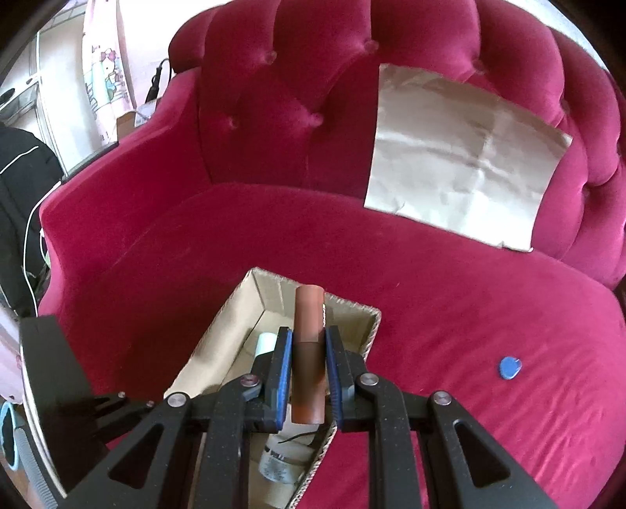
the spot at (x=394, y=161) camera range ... 33.2 centimetres
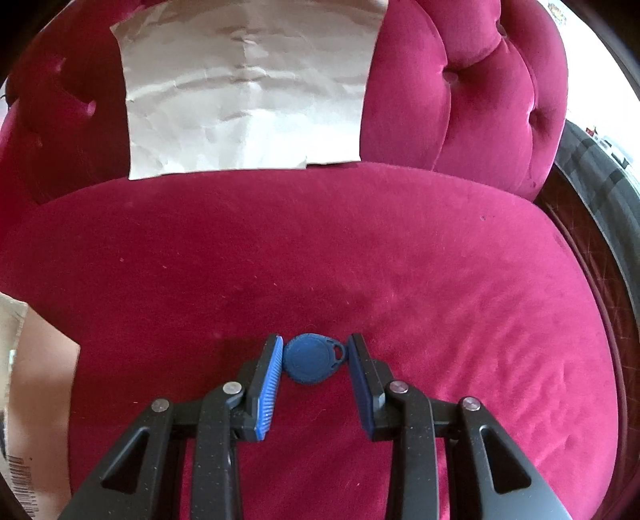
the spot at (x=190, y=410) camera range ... 6.6 centimetres
